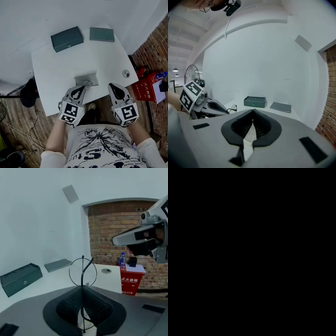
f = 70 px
- camera depth of the spot at (87, 206): 40.1 inches
- camera depth of the spot at (100, 214): 39.0 inches
- camera depth of the spot at (105, 239): 42.7 inches
- camera depth of the spot at (117, 258): 43.0 inches
- camera depth of the spot at (79, 243): 40.1 inches
- camera depth of the spot at (140, 218): 30.9 inches
- camera range to the spot at (125, 238): 6.0 inches
